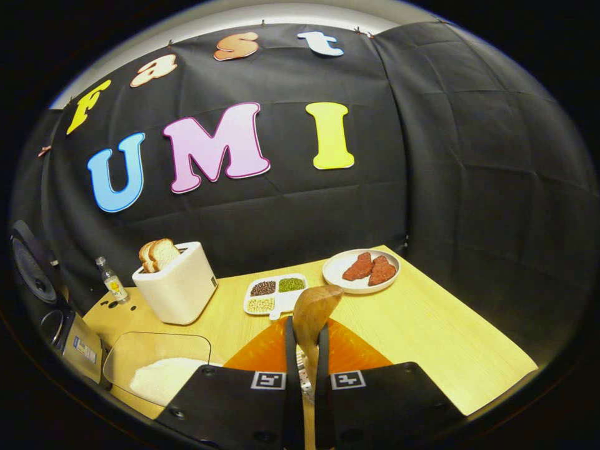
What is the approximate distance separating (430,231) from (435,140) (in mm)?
430

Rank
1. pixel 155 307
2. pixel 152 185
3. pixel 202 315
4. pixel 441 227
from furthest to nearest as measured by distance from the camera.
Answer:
pixel 441 227 > pixel 152 185 > pixel 202 315 > pixel 155 307

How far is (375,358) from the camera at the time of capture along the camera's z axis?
0.074 meters

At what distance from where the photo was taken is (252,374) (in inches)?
2.35

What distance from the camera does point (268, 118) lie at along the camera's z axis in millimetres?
587

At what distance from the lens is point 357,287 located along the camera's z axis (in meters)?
0.413

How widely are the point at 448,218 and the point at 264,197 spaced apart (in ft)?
2.294

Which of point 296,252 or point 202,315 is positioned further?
point 296,252

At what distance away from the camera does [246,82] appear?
53.4cm

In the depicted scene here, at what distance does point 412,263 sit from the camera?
0.803 m

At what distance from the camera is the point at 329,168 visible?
26.37 inches

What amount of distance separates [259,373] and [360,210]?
724 mm

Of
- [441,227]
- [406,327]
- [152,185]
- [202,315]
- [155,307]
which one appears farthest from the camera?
[441,227]

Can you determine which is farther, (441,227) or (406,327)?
(441,227)

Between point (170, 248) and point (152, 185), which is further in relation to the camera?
point (152, 185)

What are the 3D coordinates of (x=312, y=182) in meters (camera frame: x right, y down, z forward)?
(0.043, -0.166, 0.668)

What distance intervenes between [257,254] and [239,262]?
0.077m

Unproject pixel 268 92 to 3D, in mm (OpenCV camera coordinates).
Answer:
(-117, -537, 562)

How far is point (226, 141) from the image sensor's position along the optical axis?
578mm

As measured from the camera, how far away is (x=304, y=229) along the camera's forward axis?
27.51 inches

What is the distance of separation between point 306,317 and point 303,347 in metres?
0.024

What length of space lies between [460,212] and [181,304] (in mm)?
924

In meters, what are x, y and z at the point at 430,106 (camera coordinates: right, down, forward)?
(0.529, -0.558, 0.545)
